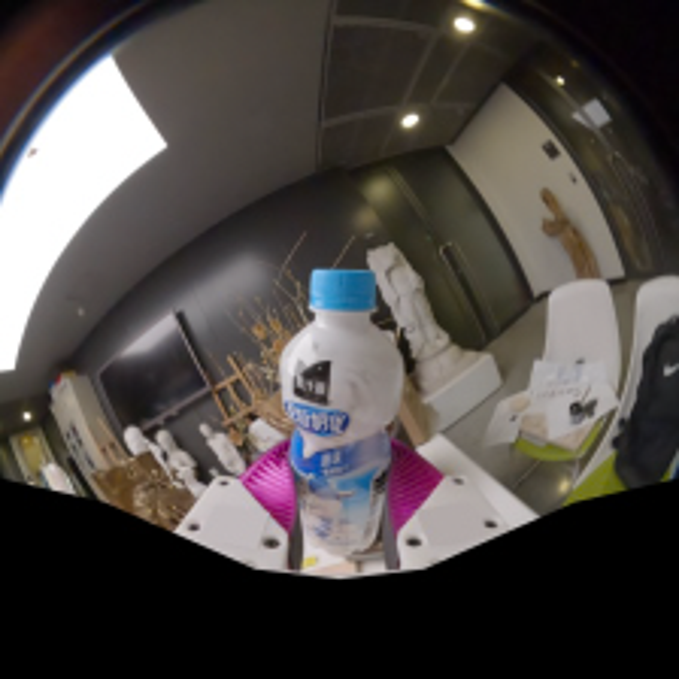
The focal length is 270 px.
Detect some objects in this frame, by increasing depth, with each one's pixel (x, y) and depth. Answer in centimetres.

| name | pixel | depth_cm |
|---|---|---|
| white pedestal | [453, 401] | 189.9 |
| white statue | [137, 444] | 206.7 |
| white statue | [438, 359] | 209.8 |
| white statue | [222, 447] | 214.6 |
| black television | [156, 377] | 227.6 |
| wooden easel | [228, 383] | 237.5 |

